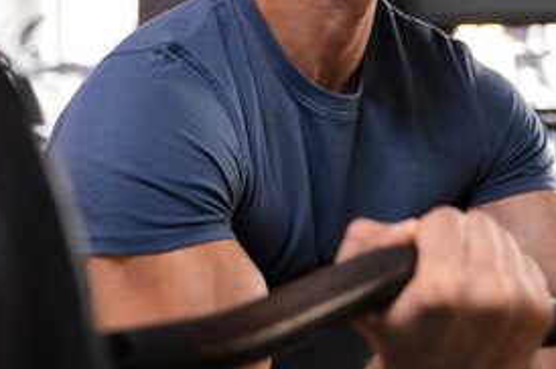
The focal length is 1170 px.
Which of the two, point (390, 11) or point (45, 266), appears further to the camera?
point (390, 11)

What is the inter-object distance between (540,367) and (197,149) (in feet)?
1.61

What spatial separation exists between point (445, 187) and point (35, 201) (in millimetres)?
934

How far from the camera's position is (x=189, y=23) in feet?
4.03

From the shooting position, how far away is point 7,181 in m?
0.42

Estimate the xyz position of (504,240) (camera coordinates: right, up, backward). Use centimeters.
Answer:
(12, -3, -61)

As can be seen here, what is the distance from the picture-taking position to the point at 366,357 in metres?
1.16

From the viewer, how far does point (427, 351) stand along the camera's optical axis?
2.03ft

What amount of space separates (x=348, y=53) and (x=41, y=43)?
12.6 metres

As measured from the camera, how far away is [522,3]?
9.30 ft

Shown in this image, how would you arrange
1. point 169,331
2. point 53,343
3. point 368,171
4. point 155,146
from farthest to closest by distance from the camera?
point 368,171, point 155,146, point 169,331, point 53,343

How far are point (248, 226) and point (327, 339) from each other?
14 cm

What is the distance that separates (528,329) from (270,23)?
29.0 inches

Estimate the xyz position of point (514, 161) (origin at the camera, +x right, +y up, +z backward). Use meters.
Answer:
(0.28, 0.03, -1.39)

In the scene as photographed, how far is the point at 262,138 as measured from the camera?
118cm

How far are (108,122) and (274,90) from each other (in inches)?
8.0

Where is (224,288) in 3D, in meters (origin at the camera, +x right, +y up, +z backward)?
(-0.05, -0.09, -1.06)

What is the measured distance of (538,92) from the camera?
8.27m

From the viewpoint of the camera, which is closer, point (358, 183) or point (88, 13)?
point (358, 183)

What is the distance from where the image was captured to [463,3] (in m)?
2.90

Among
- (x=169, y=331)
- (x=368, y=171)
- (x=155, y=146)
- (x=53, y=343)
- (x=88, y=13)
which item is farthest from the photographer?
(x=88, y=13)

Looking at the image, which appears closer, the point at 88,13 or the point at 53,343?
the point at 53,343

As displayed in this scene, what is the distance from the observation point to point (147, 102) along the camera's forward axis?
110 centimetres
